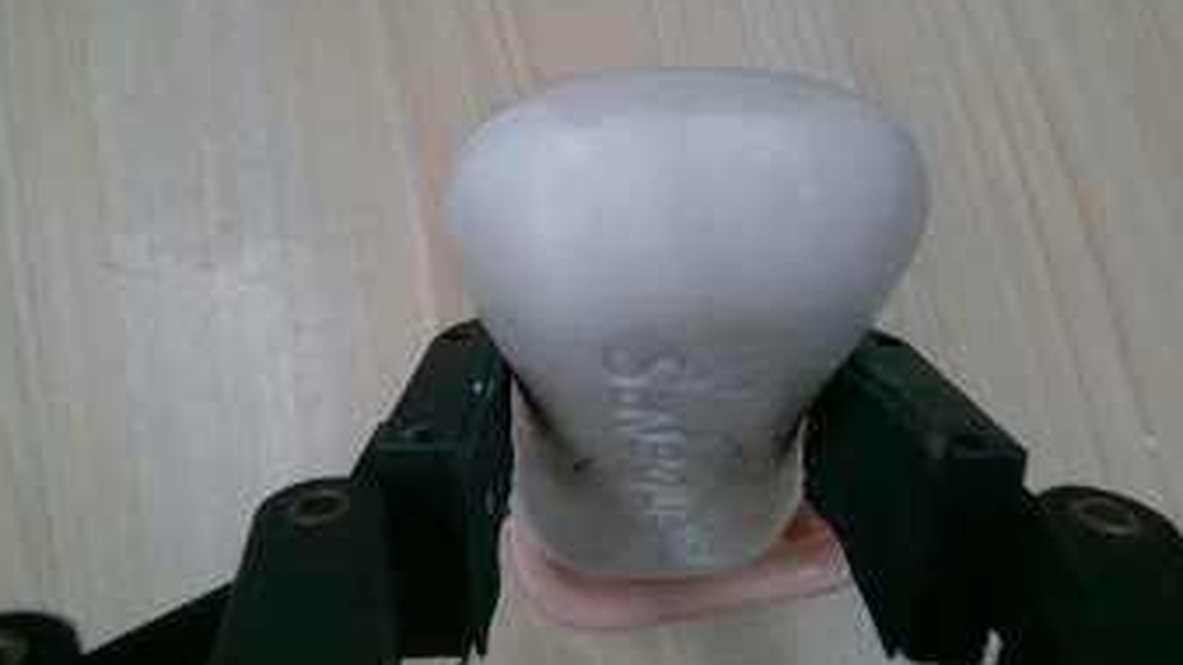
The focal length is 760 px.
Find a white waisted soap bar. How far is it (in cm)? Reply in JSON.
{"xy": [687, 204], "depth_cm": 7.2}
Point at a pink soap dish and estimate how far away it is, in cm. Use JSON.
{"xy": [596, 603], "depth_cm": 15.5}
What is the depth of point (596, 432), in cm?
8.7
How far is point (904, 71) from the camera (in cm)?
21.7
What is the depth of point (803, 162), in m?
0.073
